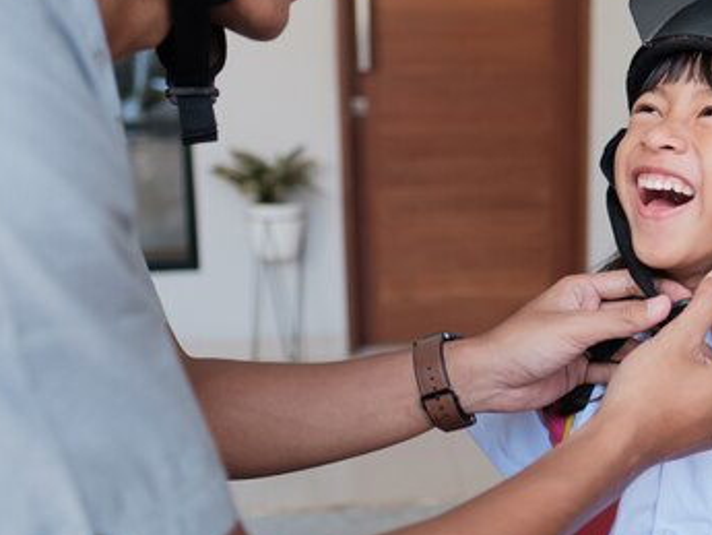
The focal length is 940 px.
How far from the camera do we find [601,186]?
3.97m

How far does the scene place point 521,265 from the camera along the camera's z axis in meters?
4.40

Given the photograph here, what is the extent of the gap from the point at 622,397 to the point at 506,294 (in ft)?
11.8

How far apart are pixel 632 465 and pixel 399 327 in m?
3.62

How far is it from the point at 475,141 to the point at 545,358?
318 cm

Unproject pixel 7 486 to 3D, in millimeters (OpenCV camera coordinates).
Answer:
(-195, 123, 562)

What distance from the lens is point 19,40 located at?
0.61m

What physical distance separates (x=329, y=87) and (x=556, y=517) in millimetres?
3481

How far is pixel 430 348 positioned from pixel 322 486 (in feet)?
7.03

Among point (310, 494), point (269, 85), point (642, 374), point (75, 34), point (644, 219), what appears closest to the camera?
point (75, 34)

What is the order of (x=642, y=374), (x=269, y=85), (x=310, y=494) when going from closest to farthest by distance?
(x=642, y=374), (x=310, y=494), (x=269, y=85)

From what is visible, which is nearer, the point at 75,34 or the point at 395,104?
the point at 75,34

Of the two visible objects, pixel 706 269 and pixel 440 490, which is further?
pixel 440 490

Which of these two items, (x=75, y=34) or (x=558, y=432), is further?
(x=558, y=432)

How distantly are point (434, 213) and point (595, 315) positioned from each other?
10.5ft

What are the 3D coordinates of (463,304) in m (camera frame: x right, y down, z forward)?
(0.51, 0.18, 4.44)

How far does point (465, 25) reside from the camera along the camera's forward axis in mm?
4116

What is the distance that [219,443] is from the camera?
1213 millimetres

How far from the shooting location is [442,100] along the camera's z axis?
13.8ft

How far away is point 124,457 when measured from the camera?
1.94 ft

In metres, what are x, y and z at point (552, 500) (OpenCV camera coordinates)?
(0.16, 0.19, 0.77)

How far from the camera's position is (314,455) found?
4.12ft

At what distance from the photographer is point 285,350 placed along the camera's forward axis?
431 centimetres
